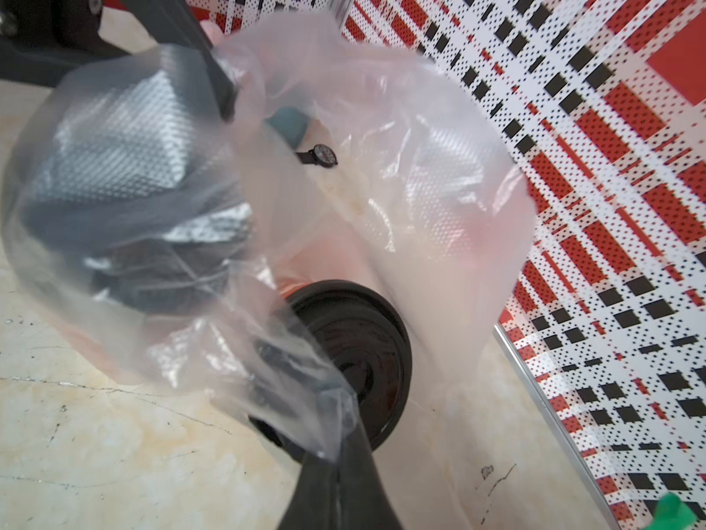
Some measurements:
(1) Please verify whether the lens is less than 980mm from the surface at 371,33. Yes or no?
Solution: yes
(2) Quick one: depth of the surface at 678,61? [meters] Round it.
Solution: approximately 0.33m
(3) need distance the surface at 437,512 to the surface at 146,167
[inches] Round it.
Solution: approximately 15in
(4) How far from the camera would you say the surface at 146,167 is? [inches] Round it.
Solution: approximately 3in
